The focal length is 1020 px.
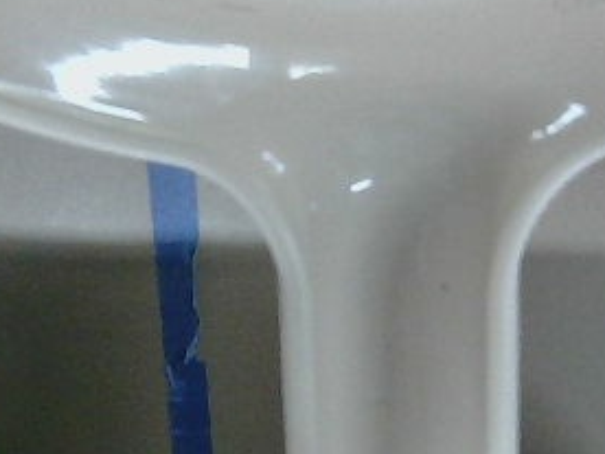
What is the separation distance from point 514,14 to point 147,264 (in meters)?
0.101

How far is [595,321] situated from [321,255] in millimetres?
110

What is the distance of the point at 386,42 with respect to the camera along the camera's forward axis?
15.7 centimetres

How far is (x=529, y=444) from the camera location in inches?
9.47

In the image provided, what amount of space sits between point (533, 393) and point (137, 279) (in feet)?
0.312

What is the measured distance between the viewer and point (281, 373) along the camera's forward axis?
23.5 centimetres

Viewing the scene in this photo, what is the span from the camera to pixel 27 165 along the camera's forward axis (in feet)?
0.715

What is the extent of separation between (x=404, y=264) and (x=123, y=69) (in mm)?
48

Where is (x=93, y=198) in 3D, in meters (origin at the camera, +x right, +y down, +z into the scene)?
(-0.045, -0.006, 0.220)

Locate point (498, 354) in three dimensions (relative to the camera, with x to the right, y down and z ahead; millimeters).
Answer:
(33, 22, 171)

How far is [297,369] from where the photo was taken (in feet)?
0.467

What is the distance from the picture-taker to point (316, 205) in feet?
0.456

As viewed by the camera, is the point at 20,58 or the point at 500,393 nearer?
the point at 20,58

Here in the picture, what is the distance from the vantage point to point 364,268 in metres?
0.143

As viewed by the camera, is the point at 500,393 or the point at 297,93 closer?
the point at 297,93

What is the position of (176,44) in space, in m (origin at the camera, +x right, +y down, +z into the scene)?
(-0.018, -0.026, 0.151)

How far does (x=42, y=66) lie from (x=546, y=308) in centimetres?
13.0

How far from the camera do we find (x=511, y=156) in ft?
0.502

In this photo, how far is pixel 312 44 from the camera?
15.5 centimetres
